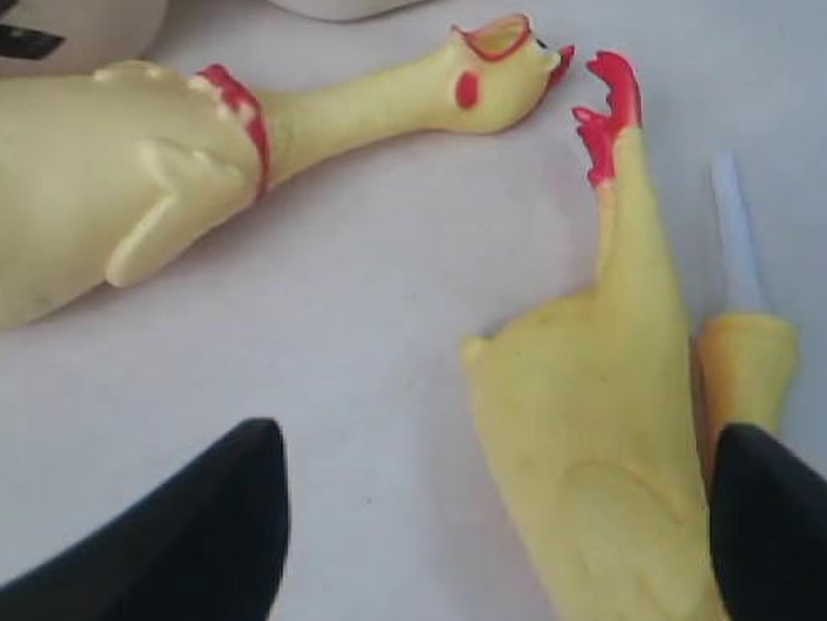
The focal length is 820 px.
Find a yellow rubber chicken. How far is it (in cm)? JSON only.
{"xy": [581, 387], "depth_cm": 26.1}
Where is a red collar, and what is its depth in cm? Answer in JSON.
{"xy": [235, 94], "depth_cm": 27.7}
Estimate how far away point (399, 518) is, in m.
0.296
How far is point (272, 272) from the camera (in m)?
0.319
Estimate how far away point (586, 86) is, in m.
0.419
